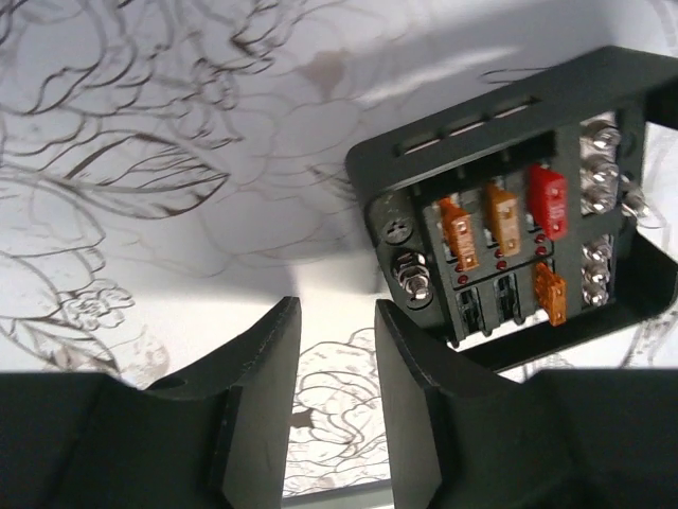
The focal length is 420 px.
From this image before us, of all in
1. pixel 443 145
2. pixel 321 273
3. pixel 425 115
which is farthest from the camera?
pixel 321 273

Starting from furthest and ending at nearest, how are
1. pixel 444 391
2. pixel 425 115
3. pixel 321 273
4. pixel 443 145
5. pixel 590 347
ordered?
pixel 590 347
pixel 321 273
pixel 425 115
pixel 443 145
pixel 444 391

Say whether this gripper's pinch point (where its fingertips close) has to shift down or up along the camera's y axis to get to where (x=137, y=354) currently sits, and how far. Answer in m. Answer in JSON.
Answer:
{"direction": "down", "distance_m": 0.020}

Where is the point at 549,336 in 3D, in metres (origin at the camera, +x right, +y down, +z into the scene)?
(0.071, 0.027, 0.139)

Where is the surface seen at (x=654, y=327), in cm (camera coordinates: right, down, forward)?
(15.3, 3.4, 19.9)

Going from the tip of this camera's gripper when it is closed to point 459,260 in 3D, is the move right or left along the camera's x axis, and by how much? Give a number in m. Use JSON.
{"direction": "right", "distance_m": 0.040}

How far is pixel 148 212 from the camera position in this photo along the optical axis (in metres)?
0.13

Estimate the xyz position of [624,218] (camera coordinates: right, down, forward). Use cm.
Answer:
(8.5, -1.1, 12.2)

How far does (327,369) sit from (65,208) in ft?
0.38

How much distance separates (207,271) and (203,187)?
32 mm

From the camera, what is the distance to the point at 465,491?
5.5 cm

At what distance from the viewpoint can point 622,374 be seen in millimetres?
33

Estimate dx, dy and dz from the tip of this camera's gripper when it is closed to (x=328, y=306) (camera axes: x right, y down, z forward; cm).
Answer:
(0.2, 0.2, 1.0)

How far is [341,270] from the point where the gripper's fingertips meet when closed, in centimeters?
1.4

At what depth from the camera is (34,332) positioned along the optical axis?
0.479 feet

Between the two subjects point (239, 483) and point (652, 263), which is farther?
point (652, 263)

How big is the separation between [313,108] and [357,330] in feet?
0.30

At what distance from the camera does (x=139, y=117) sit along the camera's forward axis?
11.1 centimetres

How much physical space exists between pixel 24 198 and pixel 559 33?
16.0cm

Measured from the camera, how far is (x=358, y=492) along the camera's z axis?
0.25 m

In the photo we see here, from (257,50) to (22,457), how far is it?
0.10m

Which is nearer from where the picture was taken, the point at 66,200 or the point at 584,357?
the point at 66,200

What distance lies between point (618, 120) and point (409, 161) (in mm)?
54

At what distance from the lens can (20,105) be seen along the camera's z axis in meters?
0.10

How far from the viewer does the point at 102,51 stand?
10.1 centimetres

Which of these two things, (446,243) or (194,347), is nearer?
(446,243)

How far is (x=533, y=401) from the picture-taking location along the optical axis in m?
0.03
